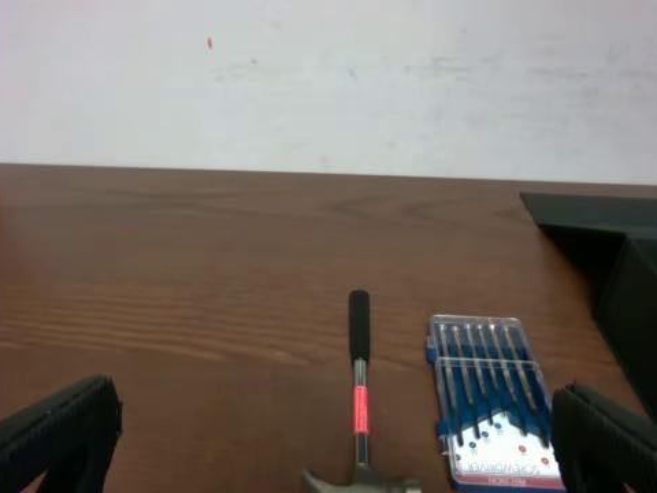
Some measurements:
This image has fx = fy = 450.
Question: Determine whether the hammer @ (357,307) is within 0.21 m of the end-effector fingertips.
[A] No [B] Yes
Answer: A

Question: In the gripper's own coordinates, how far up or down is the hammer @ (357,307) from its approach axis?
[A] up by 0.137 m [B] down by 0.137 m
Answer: B

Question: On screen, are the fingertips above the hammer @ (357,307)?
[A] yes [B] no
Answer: B

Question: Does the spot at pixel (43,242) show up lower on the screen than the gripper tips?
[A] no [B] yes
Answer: A

